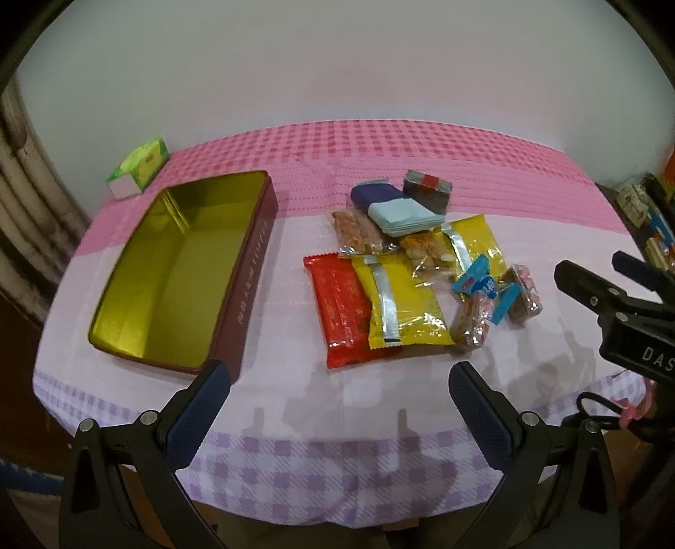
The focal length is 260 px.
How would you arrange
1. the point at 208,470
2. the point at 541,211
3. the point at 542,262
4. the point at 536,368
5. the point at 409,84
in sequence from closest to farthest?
the point at 208,470 → the point at 536,368 → the point at 542,262 → the point at 541,211 → the point at 409,84

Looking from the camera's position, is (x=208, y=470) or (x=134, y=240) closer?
(x=208, y=470)

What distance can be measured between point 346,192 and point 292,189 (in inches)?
3.01

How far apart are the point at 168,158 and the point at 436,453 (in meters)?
0.69

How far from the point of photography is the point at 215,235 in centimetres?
29.2

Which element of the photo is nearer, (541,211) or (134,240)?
(134,240)

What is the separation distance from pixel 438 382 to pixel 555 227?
0.30 meters

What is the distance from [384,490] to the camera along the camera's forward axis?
14.5 cm

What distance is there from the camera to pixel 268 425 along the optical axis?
178 millimetres

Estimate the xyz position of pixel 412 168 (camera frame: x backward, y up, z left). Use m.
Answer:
(-0.345, 0.175, -0.109)

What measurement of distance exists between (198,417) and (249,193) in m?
0.29

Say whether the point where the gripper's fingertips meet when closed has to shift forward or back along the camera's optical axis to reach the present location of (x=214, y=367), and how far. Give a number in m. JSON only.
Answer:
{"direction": "back", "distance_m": 0.040}

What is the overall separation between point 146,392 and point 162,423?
0.661 feet

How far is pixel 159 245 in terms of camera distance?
0.29 metres

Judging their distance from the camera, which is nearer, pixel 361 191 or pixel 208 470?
pixel 208 470

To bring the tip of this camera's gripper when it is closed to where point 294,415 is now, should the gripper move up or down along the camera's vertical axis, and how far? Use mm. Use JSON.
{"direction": "down", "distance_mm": 66}

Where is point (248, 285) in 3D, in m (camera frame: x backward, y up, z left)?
(-0.226, 0.001, 0.082)

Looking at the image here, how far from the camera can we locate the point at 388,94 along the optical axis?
0.41m

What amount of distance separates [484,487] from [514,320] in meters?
0.15

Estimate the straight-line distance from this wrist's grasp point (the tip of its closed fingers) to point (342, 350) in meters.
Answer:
0.07

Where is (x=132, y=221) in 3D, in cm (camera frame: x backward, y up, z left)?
(-33.8, 11.4, 36.0)

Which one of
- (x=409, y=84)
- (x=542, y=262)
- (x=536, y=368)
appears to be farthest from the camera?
(x=409, y=84)

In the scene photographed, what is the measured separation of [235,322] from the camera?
0.653 ft

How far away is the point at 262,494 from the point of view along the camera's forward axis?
0.472ft

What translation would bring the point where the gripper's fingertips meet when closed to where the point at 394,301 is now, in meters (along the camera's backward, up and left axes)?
(-0.069, 0.023, -0.044)

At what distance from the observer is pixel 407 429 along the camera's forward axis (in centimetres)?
17.2

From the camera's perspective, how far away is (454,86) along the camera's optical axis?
1.214 feet
